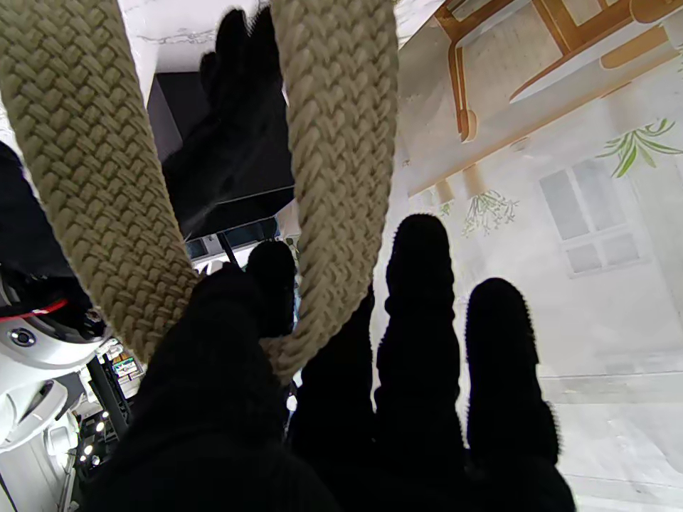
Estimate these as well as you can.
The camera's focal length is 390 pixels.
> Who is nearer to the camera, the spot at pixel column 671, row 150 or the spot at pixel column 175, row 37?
The spot at pixel column 175, row 37
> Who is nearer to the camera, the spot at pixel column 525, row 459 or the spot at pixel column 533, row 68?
The spot at pixel column 525, row 459
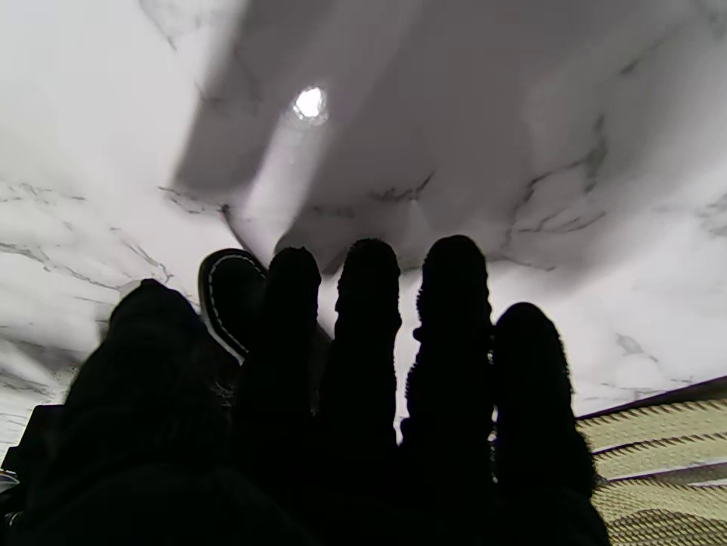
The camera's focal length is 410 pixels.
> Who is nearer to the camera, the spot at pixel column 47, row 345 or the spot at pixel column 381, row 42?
The spot at pixel column 381, row 42
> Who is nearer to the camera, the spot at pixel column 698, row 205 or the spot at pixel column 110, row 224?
The spot at pixel column 698, row 205
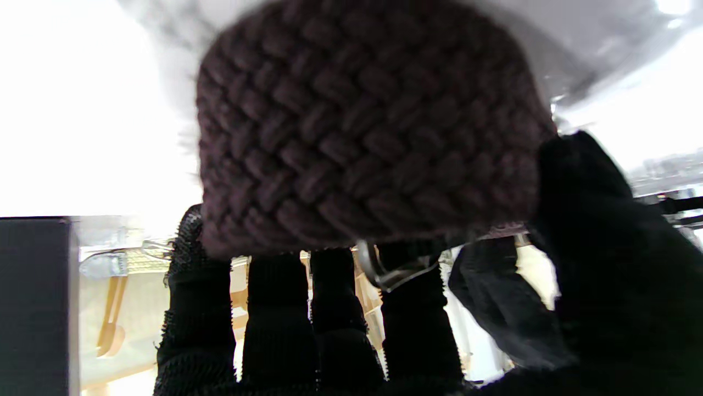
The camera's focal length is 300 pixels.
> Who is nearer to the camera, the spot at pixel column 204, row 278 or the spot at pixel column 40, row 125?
The spot at pixel column 40, row 125
